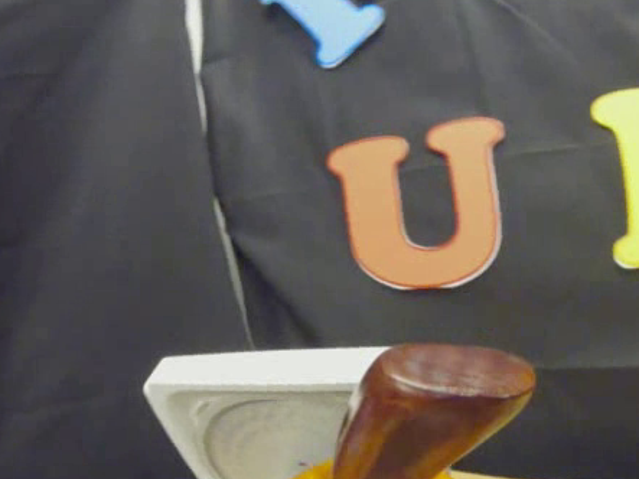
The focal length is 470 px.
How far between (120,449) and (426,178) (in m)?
0.921

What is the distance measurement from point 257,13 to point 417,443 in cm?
102.6

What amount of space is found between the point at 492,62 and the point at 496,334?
1.703 feet

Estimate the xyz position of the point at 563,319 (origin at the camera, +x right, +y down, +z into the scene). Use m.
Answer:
(0.376, 0.136, 0.638)

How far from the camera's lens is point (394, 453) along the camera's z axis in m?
0.079

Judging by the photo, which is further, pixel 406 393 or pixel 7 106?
pixel 7 106

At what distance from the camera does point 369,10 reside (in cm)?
80.4

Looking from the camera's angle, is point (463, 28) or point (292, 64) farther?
point (292, 64)

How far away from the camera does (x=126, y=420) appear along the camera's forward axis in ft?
3.009

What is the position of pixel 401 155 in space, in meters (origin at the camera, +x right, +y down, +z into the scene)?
(0.140, -0.168, 0.789)

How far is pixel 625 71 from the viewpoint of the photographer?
572 mm

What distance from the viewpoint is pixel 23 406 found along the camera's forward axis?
78.8cm

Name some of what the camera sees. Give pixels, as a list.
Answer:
- cooker lid (244, 417)

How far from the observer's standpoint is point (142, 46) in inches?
37.24

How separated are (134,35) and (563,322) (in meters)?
1.132

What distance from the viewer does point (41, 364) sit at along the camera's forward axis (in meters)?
0.840

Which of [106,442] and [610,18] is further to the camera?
[106,442]

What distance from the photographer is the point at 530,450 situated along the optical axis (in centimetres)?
63.9
